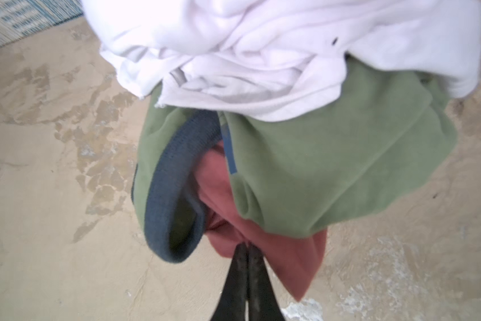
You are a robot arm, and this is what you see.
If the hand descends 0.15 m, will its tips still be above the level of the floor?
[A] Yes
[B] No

B

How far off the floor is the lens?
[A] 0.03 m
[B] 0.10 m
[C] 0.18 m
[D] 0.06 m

C

